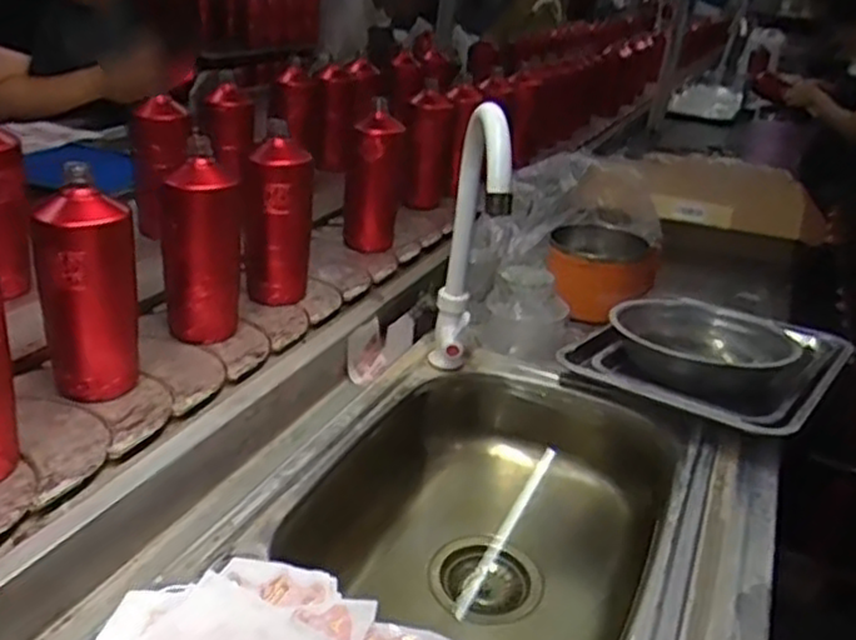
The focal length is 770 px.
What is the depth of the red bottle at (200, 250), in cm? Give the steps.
Edge pixels: (198, 132), (196, 343)
Actual span ≈ 22.6 cm
Apparent span = √((198 − 196)² + (343 − 132)²) = 211 px
Depth = focal length × actual span ÷ apparent span = 770 × 22.6 ÷ 211 = 82.5 cm
